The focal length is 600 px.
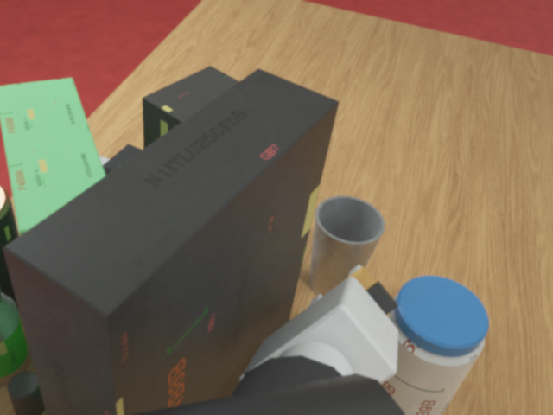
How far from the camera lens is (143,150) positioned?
28.9 centimetres

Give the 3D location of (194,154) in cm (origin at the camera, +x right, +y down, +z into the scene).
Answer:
(-4.0, -2.6, 29.2)

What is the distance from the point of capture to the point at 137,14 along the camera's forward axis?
2.43 m

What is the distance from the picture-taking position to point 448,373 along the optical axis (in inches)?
18.44

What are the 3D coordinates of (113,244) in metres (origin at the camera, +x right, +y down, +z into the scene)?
(-0.067, 0.015, 0.242)

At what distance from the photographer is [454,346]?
45.1 centimetres

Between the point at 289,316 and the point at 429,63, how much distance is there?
70.0cm

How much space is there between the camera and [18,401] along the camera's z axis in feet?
1.52

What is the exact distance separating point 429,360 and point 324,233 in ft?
0.49

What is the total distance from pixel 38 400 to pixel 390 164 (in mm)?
526

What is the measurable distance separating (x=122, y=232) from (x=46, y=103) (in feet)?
0.74

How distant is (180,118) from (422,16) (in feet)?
8.26

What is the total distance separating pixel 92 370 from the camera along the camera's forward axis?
0.825 ft

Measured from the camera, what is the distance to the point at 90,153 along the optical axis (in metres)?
0.39

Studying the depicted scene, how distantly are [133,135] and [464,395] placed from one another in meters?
0.51

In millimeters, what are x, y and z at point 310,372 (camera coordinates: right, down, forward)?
(15, 72, 263)

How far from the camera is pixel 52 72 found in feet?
6.67

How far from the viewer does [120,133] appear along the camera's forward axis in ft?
2.58
